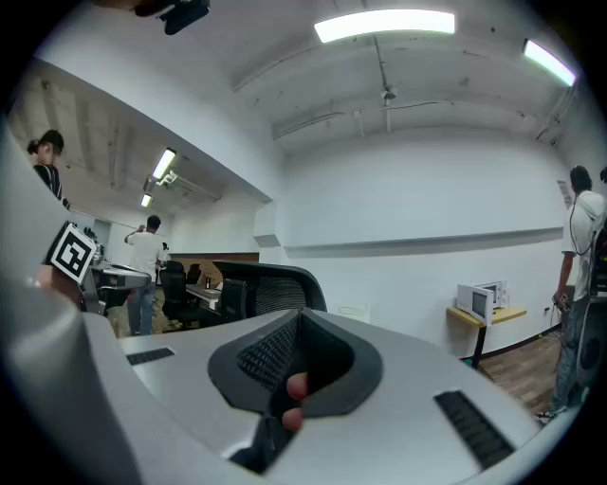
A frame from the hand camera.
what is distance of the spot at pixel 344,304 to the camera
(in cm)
approximately 161.4 centimetres
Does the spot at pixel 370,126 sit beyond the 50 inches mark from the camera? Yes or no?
yes
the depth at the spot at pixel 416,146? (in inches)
approximately 55.9 inches
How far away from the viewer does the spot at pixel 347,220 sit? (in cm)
approximately 166.1 centimetres
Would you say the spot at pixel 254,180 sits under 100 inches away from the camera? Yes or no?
yes
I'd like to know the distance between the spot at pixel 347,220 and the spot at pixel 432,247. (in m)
approximately 1.053 metres
